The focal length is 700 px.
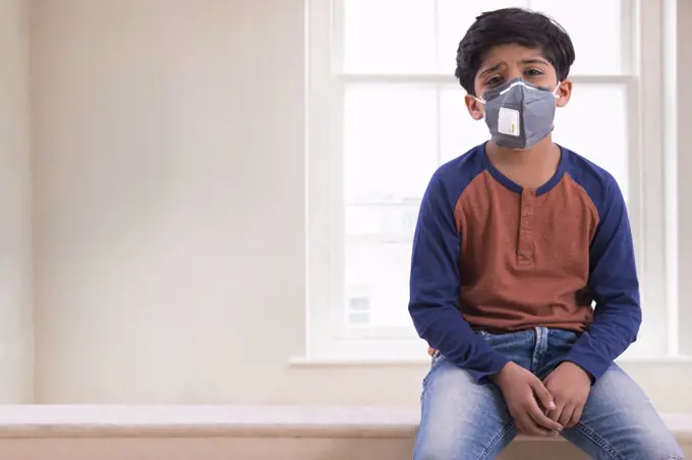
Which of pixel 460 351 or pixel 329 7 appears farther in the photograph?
pixel 329 7

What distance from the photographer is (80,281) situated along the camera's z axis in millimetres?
2570

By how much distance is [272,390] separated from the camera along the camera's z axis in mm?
2588

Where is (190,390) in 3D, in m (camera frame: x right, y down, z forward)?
(-0.57, 0.59, 2.58)

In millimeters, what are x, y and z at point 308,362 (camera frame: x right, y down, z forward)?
(-136, 488, 2574)

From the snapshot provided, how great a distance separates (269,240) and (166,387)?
0.66m

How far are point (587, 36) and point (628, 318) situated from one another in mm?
1841

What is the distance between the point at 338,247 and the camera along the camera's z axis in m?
2.71

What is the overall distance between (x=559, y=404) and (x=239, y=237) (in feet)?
5.32

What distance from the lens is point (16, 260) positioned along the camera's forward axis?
243cm

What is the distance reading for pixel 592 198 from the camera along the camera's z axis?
4.25 feet

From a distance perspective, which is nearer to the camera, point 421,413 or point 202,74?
point 421,413

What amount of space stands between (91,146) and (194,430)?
5.19ft

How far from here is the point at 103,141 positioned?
255 cm

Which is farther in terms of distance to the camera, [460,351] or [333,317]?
[333,317]

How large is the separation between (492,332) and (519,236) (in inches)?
7.1

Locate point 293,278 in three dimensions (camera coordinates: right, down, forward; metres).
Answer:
(-0.19, 0.18, 2.57)

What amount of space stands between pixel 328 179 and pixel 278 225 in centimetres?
28

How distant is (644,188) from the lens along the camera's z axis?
271 cm

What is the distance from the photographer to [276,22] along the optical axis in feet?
8.38

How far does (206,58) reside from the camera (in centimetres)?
254
